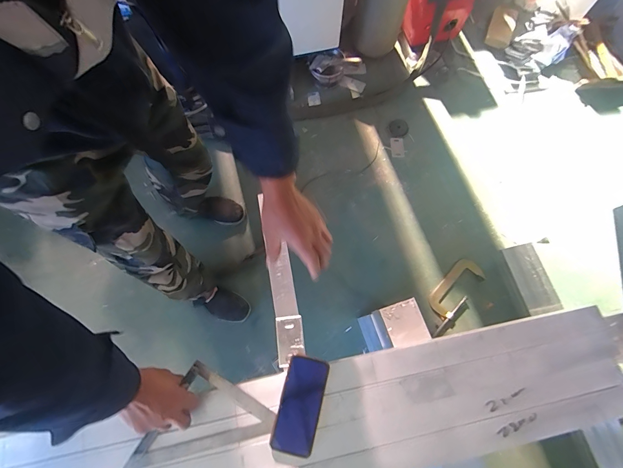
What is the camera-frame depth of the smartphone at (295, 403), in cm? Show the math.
Edges: (311, 357), (286, 463)
True span across the view ≈ 19.7 cm
Apparent span = √((311 − 286)² + (463 − 357)²) = 109 px
Focal length ≈ 310 px
Distance from the camera = focal length × true span ÷ apparent span = 310 × 19.7 ÷ 109 = 56.0 cm
